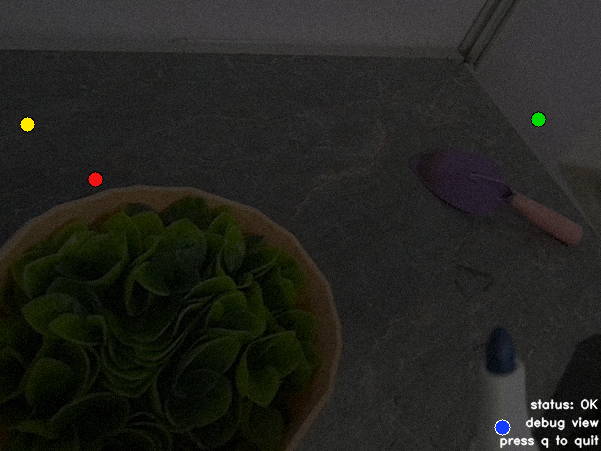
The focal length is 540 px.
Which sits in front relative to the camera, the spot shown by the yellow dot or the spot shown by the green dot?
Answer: The spot shown by the yellow dot.
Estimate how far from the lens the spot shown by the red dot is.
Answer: 44.1 centimeters.
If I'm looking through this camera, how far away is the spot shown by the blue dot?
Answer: 7.9 centimeters.
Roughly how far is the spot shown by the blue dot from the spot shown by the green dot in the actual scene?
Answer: 73.3 centimeters.
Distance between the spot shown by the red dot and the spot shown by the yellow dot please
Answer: 5.6 centimeters.
